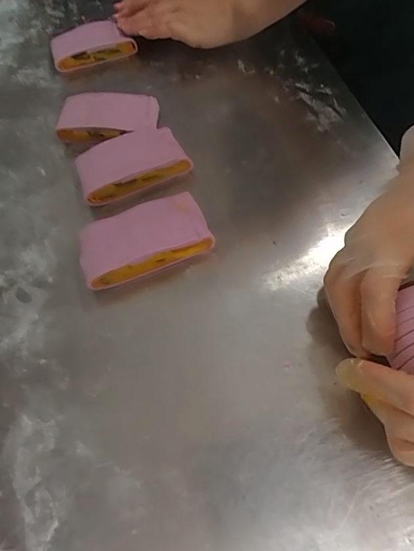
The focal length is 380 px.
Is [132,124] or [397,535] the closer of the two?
[397,535]

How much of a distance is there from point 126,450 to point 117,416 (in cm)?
2.4

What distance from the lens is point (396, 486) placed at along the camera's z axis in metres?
0.239

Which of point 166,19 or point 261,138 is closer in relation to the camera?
point 261,138

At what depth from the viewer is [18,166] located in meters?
0.402

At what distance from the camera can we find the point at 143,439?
10.27 inches

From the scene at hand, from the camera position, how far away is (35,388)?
0.917 ft

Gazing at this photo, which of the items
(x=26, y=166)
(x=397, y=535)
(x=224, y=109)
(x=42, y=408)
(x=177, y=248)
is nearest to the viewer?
(x=397, y=535)

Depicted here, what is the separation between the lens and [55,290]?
32.4cm

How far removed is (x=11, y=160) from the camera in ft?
1.336

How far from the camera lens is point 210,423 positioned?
0.268 meters

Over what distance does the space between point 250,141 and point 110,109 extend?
0.153 meters

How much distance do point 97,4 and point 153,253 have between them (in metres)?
0.493

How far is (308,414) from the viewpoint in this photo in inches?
10.47

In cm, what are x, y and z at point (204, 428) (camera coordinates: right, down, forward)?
(-0.2, 10.6, 26.6)

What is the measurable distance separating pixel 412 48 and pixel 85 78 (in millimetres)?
444

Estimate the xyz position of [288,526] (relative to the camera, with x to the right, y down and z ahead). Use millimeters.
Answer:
(49, 152, 232)

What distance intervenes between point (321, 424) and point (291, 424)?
0.020m

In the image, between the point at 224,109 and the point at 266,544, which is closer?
the point at 266,544

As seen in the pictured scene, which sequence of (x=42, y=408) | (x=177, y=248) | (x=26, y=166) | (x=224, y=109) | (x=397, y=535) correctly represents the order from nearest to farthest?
(x=397, y=535) → (x=42, y=408) → (x=177, y=248) → (x=26, y=166) → (x=224, y=109)

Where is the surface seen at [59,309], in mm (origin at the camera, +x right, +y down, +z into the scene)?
(-120, 28, 314)

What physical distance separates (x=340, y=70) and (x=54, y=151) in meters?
0.428

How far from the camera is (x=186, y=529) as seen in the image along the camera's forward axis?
0.234 m
